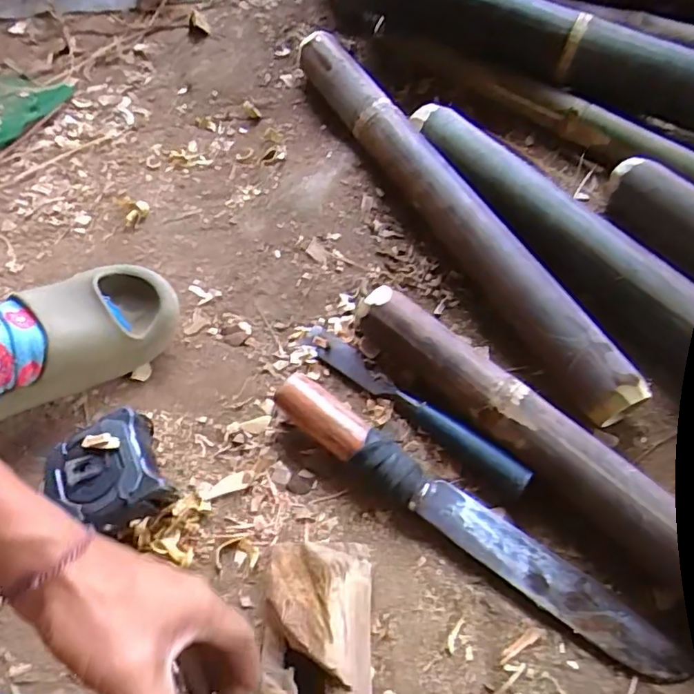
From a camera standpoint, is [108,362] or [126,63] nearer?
[108,362]

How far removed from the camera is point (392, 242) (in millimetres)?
571

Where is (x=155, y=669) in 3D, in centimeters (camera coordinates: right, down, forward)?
(-8.3, 14.0, 24.0)

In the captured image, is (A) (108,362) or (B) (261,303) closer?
(A) (108,362)

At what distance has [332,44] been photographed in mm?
671

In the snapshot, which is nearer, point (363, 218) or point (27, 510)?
point (27, 510)

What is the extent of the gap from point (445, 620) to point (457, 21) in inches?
25.20

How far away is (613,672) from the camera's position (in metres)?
0.368

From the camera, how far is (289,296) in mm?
535

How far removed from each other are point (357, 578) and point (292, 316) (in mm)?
246

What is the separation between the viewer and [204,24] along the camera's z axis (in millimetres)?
735

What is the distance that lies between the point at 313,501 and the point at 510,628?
16.4 cm

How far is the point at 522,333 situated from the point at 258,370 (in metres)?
0.237

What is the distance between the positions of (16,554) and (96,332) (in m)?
0.258

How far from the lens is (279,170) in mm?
621

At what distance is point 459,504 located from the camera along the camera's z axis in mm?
413

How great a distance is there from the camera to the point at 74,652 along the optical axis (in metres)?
0.234

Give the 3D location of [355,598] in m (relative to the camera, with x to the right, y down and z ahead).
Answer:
(0.006, 0.166, 0.365)

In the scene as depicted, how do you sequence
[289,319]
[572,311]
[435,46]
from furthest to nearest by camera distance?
[435,46]
[289,319]
[572,311]

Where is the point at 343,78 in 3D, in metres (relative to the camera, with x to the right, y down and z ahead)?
(-0.004, -0.307, 0.632)

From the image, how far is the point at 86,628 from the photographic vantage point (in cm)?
23.5

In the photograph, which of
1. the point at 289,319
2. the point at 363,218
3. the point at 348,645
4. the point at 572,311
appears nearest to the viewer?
the point at 348,645

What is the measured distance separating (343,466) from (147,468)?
14.8cm
